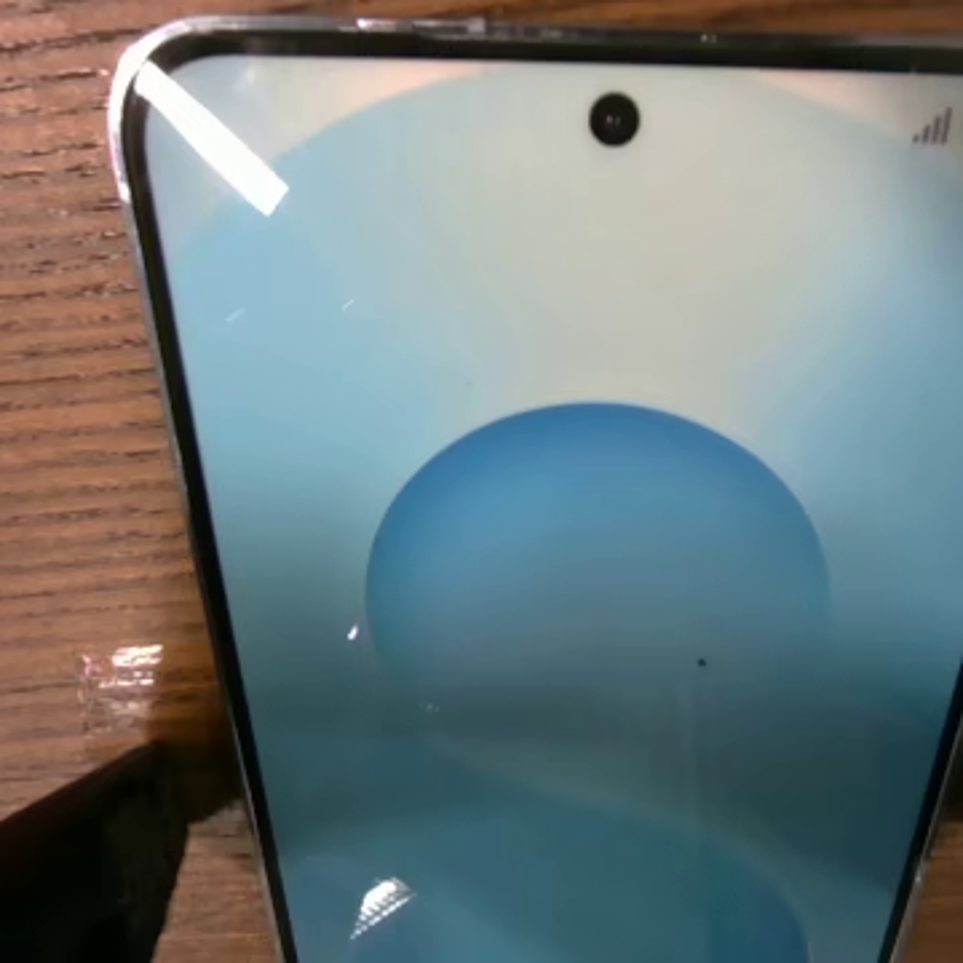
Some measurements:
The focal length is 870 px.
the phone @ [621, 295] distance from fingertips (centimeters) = 6
